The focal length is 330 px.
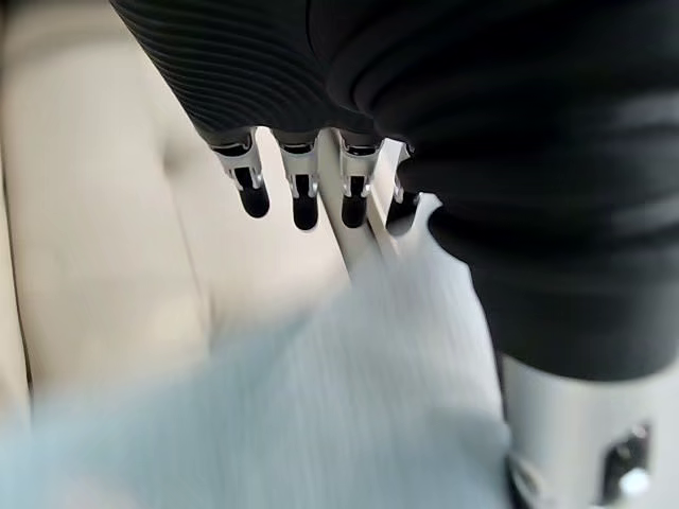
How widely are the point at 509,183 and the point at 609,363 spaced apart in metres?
0.044

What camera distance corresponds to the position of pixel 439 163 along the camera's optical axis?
0.064 metres

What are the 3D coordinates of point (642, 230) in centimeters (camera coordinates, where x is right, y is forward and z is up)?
(4.8, 5.4, 0.7)

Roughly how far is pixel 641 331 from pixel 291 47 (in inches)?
3.54

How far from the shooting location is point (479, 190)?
0.199 feet

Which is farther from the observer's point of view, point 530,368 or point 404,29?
point 530,368

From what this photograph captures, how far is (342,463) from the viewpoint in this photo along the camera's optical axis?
0.165 m

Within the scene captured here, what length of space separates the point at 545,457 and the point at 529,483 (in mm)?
16

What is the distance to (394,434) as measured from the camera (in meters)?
0.167

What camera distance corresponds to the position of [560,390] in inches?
3.09

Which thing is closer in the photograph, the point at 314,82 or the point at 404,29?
the point at 404,29

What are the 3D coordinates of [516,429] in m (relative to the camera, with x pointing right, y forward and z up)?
(0.050, 0.099, -0.047)

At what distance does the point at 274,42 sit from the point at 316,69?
10 millimetres

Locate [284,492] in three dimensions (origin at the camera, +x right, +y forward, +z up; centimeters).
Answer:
(-3.1, 16.4, -10.8)

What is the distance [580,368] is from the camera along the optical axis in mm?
72

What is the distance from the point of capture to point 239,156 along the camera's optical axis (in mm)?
139

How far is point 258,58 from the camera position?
0.074 metres

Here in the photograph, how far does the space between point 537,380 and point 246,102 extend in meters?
0.103

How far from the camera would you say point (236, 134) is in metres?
0.110

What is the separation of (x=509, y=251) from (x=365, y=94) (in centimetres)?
4.2

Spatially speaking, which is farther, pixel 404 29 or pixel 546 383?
pixel 546 383
